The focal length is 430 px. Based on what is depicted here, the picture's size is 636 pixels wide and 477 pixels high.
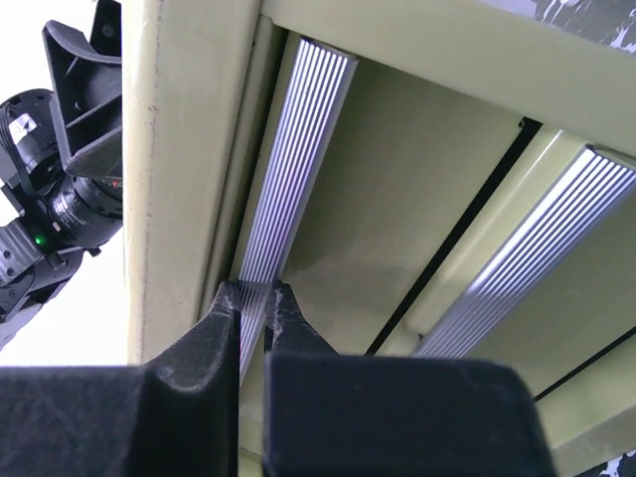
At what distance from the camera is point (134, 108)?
0.345ft

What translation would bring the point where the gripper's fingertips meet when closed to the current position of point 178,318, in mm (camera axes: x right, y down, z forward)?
(-29, 9, 2)

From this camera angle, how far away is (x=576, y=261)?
0.125 m

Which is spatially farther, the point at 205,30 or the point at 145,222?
the point at 145,222

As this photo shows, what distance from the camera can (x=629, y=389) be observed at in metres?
0.141

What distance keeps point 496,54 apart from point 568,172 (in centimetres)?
3.1

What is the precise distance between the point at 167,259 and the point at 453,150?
89 mm

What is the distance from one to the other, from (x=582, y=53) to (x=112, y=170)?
217 mm

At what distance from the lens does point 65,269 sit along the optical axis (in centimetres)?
34.8

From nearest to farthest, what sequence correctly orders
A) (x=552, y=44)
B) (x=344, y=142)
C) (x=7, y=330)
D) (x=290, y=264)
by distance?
(x=552, y=44) → (x=344, y=142) → (x=290, y=264) → (x=7, y=330)

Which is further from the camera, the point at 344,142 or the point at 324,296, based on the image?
the point at 324,296

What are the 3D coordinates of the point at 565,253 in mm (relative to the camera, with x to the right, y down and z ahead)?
(60, 4, 110)

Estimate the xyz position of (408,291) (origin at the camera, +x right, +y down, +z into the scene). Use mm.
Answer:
(29, 17, 141)

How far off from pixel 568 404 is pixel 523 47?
0.422 ft

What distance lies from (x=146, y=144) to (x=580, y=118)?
0.101m

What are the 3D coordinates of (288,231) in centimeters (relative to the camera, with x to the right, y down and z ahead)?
(-0.9, -0.2, 12.3)

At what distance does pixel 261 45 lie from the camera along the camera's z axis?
95mm

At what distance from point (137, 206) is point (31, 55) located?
0.561m

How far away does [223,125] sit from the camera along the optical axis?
103 mm

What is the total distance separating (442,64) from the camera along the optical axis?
9.1cm

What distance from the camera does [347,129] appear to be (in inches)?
4.41

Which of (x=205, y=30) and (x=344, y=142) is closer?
(x=205, y=30)

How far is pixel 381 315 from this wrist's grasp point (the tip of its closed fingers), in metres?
0.042

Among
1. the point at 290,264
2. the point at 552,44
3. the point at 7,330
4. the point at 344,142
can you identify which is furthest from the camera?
the point at 7,330

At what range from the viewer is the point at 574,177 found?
98mm

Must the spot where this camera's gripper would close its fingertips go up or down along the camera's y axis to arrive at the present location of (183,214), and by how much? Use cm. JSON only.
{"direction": "up", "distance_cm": 2.6}

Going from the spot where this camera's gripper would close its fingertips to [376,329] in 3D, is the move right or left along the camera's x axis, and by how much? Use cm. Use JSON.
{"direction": "right", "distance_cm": 4.1}
